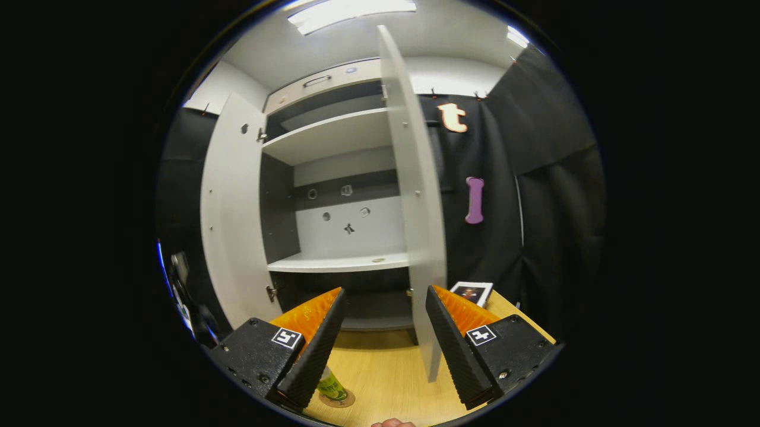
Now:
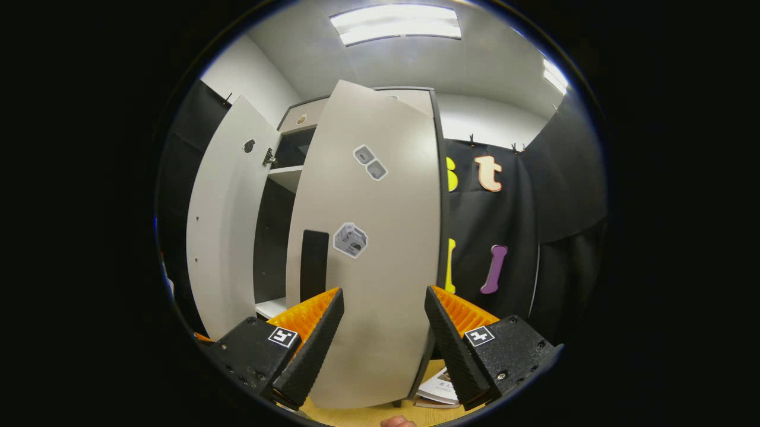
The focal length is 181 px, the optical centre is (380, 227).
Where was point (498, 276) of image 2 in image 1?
[480, 206]
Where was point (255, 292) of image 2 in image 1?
[266, 254]
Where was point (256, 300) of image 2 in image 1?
[268, 261]
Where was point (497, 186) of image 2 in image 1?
[463, 127]
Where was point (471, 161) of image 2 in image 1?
[434, 109]
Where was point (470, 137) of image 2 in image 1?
[431, 90]
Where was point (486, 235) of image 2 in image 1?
[459, 169]
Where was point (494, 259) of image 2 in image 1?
[472, 190]
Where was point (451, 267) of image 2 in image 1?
hidden
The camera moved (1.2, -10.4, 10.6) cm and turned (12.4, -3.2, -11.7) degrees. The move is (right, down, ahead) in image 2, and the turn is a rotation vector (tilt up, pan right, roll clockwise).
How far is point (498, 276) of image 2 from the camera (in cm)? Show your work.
Match in image 1: (480, 206)
Lens distortion: too large to triangulate
Estimated depth ~ 68.2 cm
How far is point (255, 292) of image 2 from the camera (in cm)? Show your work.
Match in image 1: (266, 254)
Lens distortion: too large to triangulate
Estimated depth ~ 42.2 cm
